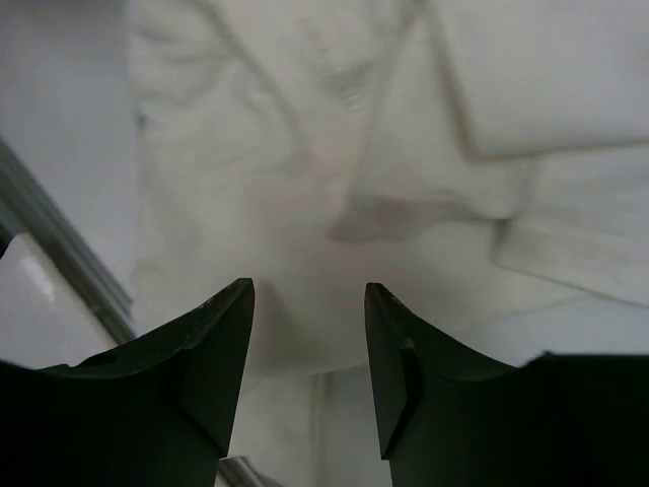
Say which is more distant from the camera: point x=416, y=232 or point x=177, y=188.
Point x=177, y=188 is the farther one.
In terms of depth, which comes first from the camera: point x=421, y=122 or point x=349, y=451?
Point x=421, y=122 is closest.
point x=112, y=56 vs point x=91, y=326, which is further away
Point x=91, y=326.
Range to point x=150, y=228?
8.6 inches, roughly.
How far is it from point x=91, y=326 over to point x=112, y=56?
Estimated: 6.2 inches.
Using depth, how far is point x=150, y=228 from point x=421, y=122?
My estimate is 6.0 inches.
